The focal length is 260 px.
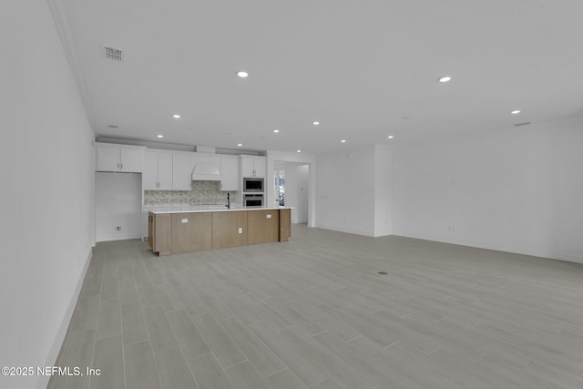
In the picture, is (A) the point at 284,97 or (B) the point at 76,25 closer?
(B) the point at 76,25

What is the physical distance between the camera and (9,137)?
125 centimetres

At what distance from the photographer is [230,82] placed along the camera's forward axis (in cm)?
332

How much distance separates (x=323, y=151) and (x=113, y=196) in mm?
6534

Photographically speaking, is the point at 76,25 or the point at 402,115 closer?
the point at 76,25

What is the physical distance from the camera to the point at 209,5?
195 cm

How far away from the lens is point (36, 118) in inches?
65.5

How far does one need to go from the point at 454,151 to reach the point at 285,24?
6.10 metres

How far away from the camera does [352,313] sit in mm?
2795

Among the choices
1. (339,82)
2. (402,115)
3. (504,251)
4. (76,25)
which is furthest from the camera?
(504,251)

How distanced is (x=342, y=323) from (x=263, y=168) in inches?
262

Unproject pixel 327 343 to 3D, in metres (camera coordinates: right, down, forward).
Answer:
(0.31, 1.30, 2.24)

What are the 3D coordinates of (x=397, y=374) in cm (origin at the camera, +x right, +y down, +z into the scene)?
(77, 130, 186)

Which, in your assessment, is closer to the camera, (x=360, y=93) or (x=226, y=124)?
(x=360, y=93)

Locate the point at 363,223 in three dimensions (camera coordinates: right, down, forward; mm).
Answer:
(2239, 913, 8086)

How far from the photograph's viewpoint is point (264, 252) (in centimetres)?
558

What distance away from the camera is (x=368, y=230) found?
7887mm

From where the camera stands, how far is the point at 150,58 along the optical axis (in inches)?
107

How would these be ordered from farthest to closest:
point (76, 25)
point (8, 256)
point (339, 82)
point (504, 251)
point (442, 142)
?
point (442, 142), point (504, 251), point (339, 82), point (76, 25), point (8, 256)

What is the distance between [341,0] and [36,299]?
287 centimetres

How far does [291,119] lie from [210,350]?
4046 millimetres

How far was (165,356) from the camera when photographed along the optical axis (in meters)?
2.05

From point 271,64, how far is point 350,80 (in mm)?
1040
